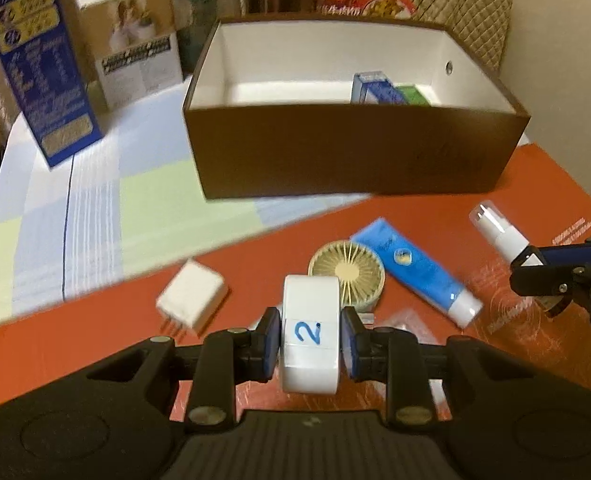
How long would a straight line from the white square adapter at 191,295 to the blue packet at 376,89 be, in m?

Roughly 0.308 m

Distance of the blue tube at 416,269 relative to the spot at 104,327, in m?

Roughly 0.292 m

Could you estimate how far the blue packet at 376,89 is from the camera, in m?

Roughly 0.387 m

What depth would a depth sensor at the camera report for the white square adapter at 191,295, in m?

Roughly 0.280 m

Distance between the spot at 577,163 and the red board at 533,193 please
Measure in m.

Roughly 0.634 m

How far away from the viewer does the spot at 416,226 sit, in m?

Roughly 0.355 m

